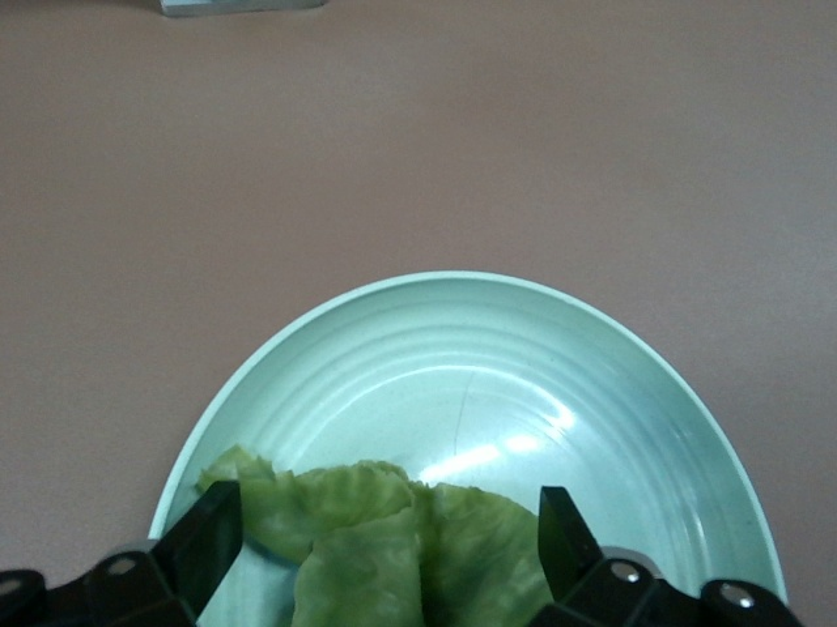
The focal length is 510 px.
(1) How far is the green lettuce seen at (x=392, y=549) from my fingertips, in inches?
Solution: around 0.7 inches
